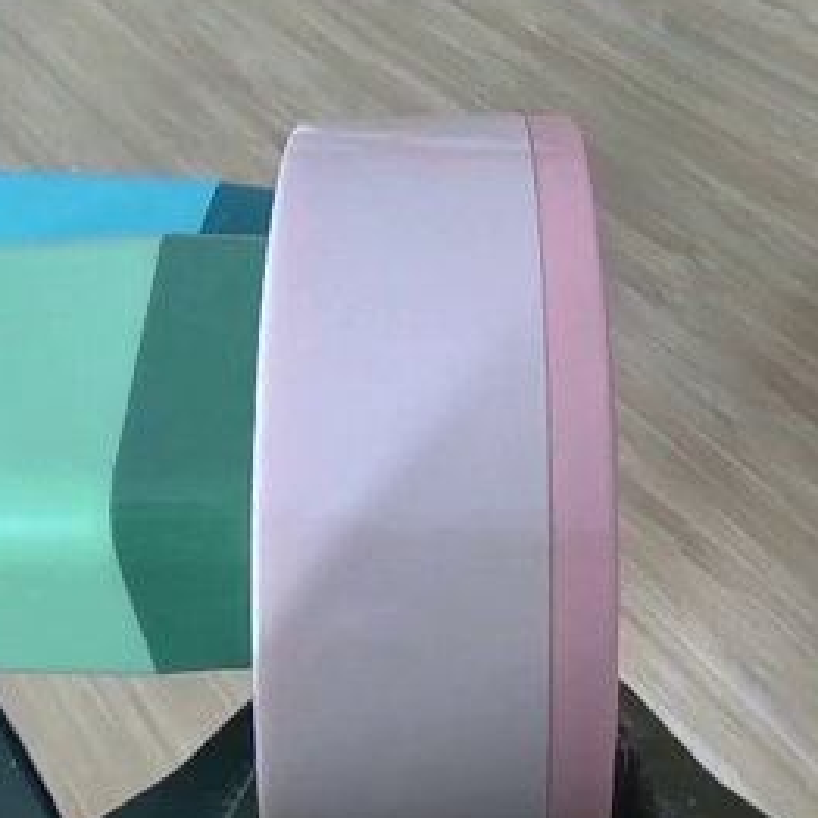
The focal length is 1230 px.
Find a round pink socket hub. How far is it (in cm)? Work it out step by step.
Position in the image: (432, 526)
Endpoints: (254, 576), (616, 576)
Apparent size = 616 - 254 = 362 px
Real size ~ 2.7 cm
Depth = focal length * real size / apparent size = 1230 * 2.7 / 362 = 9.2 cm
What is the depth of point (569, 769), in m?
0.096
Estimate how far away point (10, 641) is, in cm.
11.4
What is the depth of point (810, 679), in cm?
24.7
